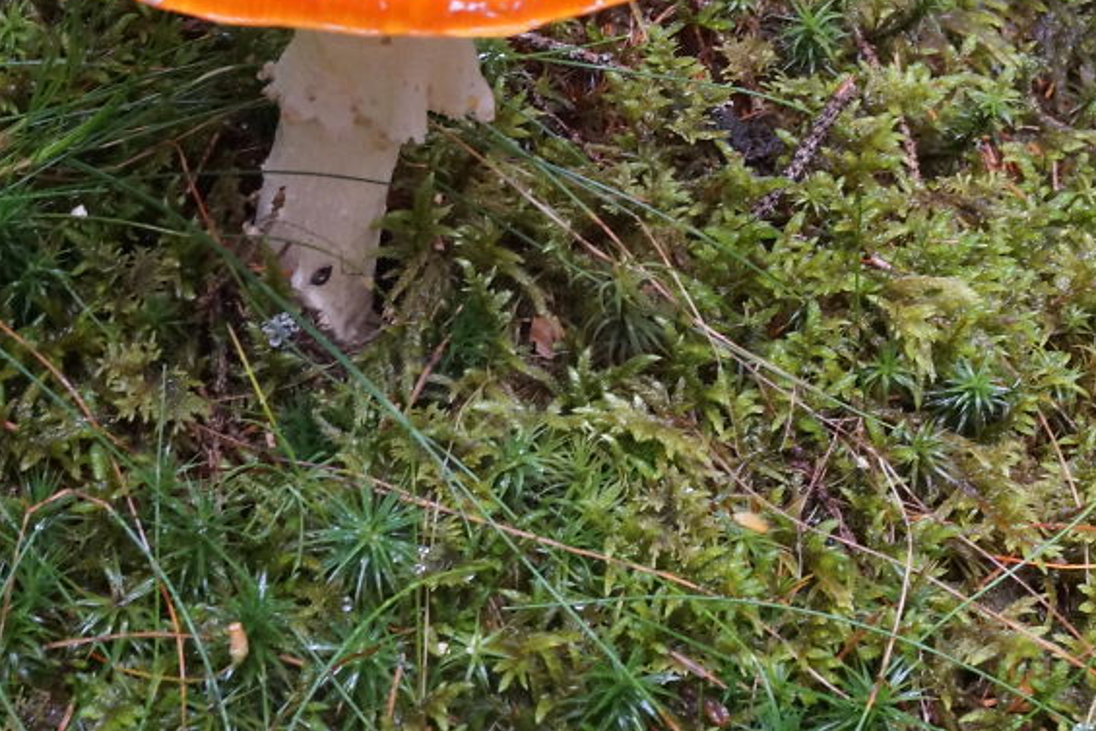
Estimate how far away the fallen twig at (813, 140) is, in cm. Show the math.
Opposite edges: (855, 79), (761, 218)
True span ≈ 3.6 cm
Apparent span = √((855 − 761)² + (218 − 79)²) = 168 px
Focal length ≈ 3700 px
Distance from the camera = focal length × true span ÷ apparent span = 3700 × 3.6 ÷ 168 = 79.3 cm
